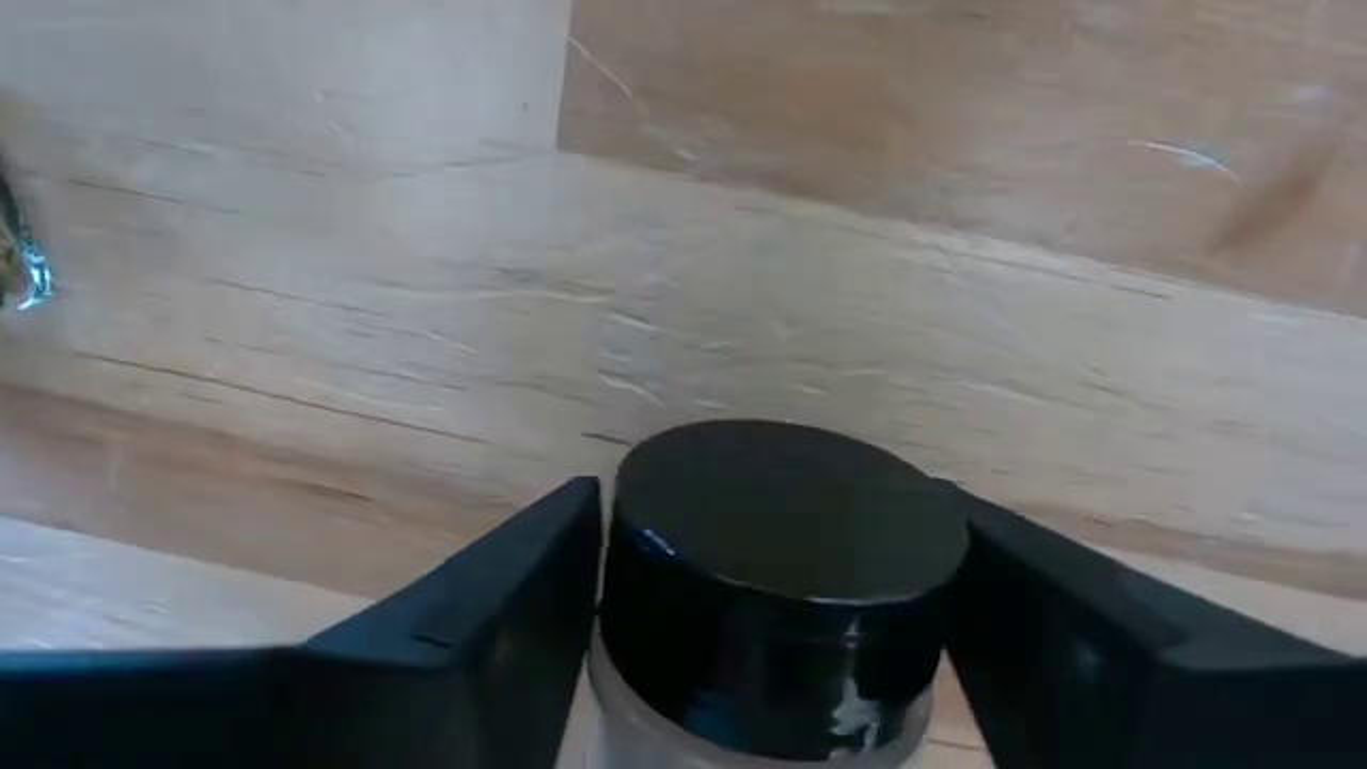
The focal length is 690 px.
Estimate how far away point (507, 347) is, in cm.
11.2
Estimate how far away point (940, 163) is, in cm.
9.6
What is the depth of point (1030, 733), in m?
0.075
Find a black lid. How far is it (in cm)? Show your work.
Location: (791, 541)
Endpoints: (608, 556), (945, 623)
Size in pixels = √((945 − 608)² + (623 − 556)²) = 344 px
True size ≈ 3.9 cm
Depth = focal length × true size / size in pixels = 690 × 3.9 / 344 = 7.8 cm
